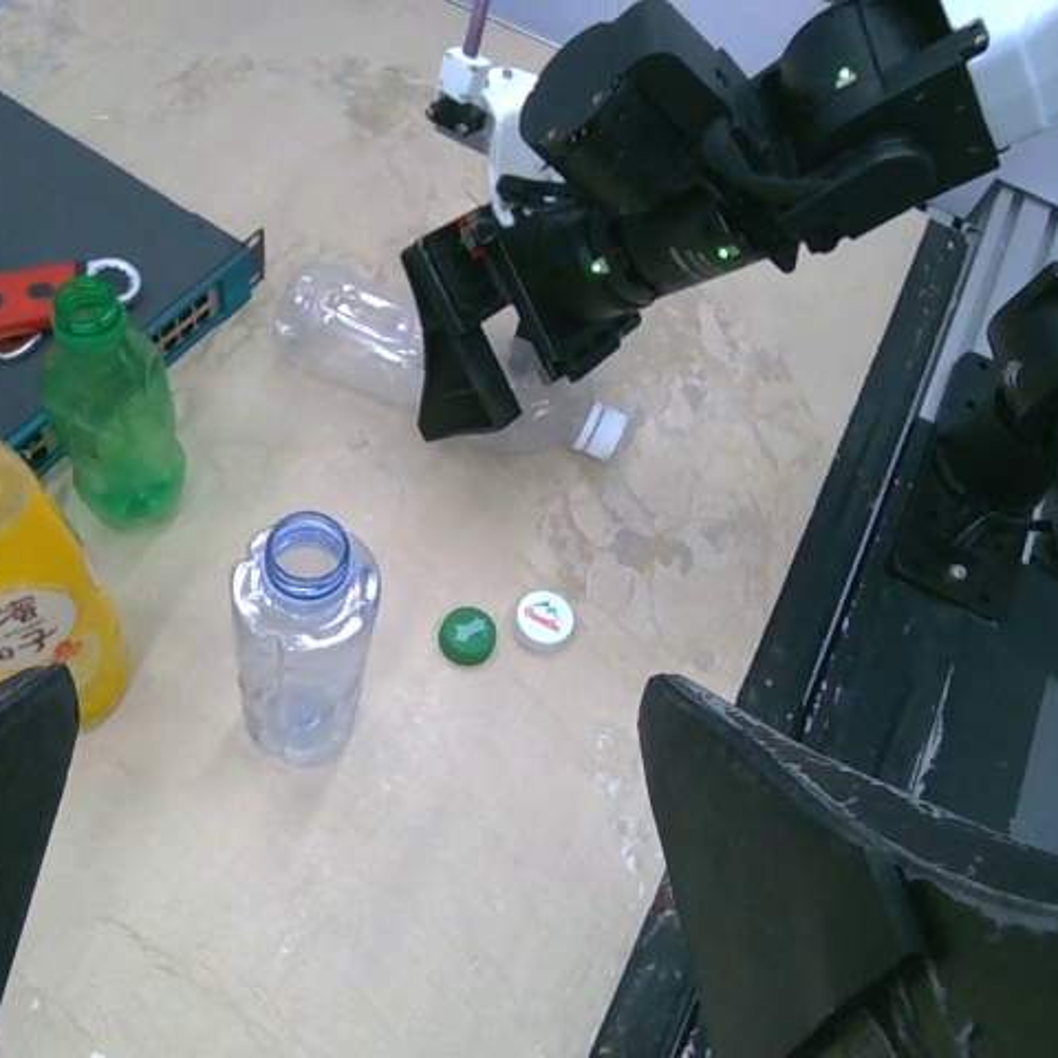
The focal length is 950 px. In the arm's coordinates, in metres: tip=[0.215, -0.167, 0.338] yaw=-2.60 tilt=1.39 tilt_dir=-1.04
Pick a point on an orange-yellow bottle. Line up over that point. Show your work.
Orange-yellow bottle: at (23, 611)
Spot straight below the gripper: (332, 965)
Offset right in the image ≈ -0.125 m
Offset up in the image ≈ 0.108 m
Image right, in the arm's axes = (cos(yaw), sin(yaw)) = (cos(-2.60), sin(-2.60)) = (-0.857, -0.516)
Image up, in the arm's axes = (-sin(yaw), cos(yaw)) = (0.516, -0.857)
Move = offset right * image right + offset up * image up = -0.125 * (-0.857, -0.516) + 0.108 * (0.516, -0.857) = (0.163, -0.028) m
New position = tip + move = (0.215, -0.167) + (0.163, -0.028) = (0.378, -0.195) m
Length of the move = sqrt(0.163^2 + (-0.028)^2) = 0.165 m
Already lined up (within 0.02 m)? 0.165 >= 0.02, so no
